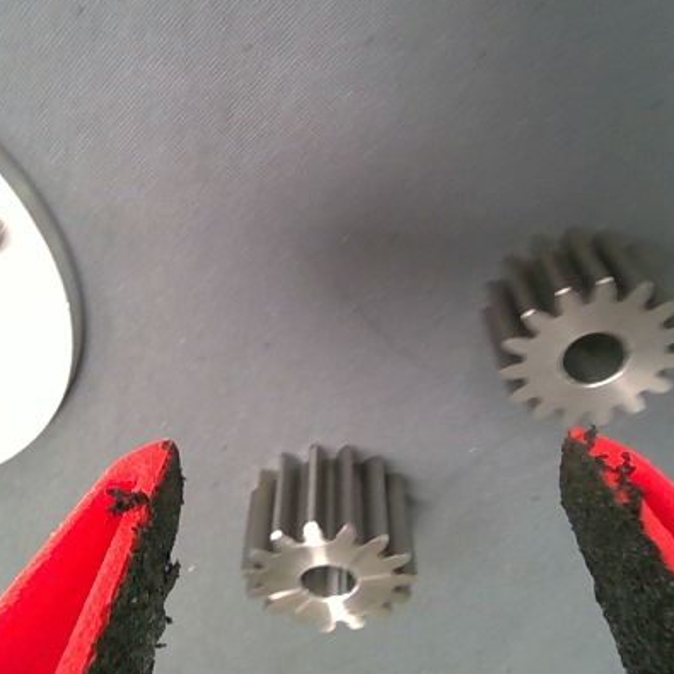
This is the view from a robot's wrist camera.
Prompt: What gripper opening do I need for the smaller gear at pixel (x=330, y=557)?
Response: The smaller gear at pixel (x=330, y=557) has a width of 48mm.

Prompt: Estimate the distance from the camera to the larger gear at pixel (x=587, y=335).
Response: Seen from the camera, the larger gear at pixel (x=587, y=335) lies at a depth of 159mm.

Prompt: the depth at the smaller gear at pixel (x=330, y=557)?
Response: Along the camera's viewing axis, the smaller gear at pixel (x=330, y=557) is 186mm out.

